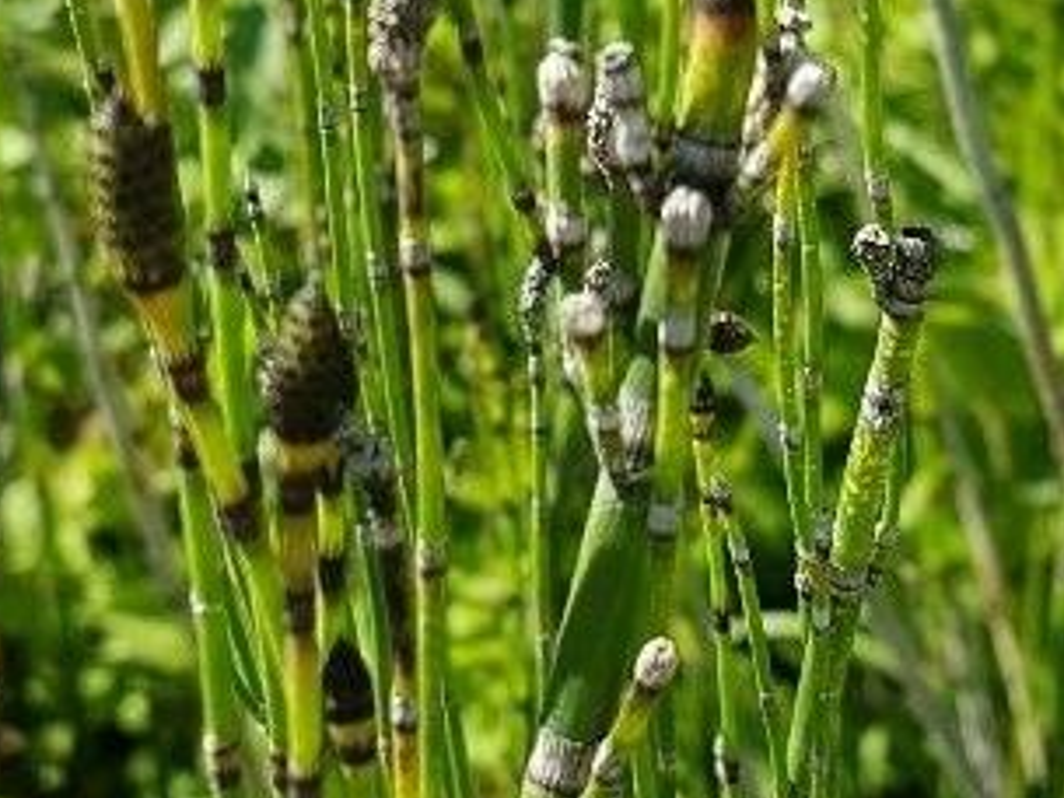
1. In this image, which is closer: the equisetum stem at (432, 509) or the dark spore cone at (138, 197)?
The closer one is the dark spore cone.
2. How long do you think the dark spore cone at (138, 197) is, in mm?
Looks like 17 mm.
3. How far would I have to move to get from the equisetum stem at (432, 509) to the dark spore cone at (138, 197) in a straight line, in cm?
They're about 8.1 cm apart.
